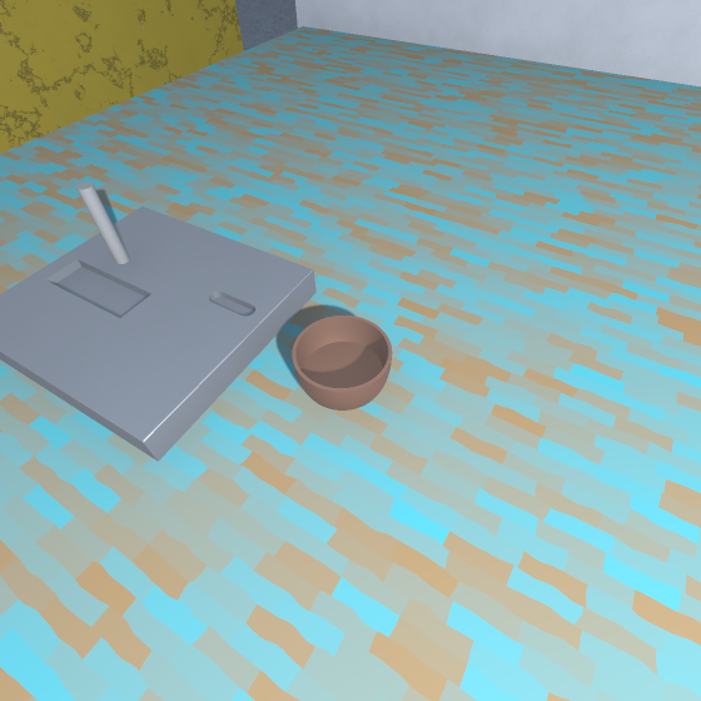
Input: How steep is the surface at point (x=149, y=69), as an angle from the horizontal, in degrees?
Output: 90
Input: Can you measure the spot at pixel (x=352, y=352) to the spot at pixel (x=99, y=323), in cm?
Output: 15.6
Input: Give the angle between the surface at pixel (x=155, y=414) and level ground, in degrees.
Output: 0
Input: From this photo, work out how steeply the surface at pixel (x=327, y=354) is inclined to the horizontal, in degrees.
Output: 0
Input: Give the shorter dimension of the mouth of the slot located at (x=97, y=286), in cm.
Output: 2.6
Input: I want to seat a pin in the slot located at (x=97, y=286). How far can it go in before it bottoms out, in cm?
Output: 0.7
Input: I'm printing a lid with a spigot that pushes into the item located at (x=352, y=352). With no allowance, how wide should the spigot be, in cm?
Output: 5.2
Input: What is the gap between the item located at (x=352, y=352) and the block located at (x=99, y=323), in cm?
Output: 2.8
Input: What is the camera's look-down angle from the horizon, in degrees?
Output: 49
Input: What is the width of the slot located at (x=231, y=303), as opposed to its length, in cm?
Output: 1.1
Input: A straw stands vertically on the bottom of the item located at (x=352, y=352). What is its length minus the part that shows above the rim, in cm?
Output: 1.9
